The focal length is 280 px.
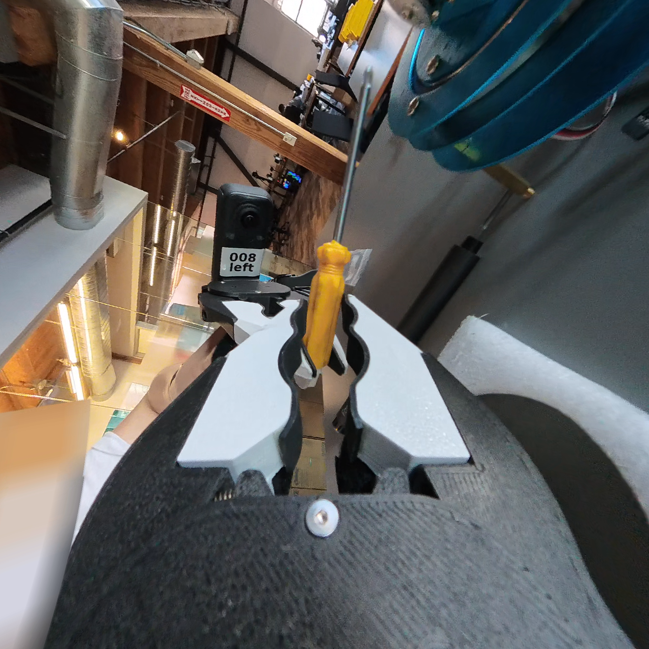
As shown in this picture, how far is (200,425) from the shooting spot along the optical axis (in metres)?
0.072

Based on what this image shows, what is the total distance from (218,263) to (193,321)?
181.94 inches

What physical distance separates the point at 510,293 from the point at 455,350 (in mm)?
37

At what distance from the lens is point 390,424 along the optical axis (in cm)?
7.1

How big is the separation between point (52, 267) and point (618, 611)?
131.12 inches

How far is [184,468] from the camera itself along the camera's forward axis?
0.205 ft

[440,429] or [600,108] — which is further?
[600,108]

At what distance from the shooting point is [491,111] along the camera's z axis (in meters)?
0.087

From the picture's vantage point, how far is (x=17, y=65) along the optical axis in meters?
2.224

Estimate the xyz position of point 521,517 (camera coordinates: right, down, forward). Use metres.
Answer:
(0.038, 0.037, 0.053)

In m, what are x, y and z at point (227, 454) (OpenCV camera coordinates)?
(-0.022, 0.030, 0.065)

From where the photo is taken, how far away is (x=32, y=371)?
3.536 meters

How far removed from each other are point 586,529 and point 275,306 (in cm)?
20.8

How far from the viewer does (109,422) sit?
162.60 inches

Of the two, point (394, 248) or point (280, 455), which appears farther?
point (394, 248)

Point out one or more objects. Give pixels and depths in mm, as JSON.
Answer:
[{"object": "shaft", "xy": [352, 153], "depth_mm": 132}, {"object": "brass standoff", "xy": [509, 179], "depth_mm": 129}]

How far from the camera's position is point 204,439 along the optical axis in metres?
0.068
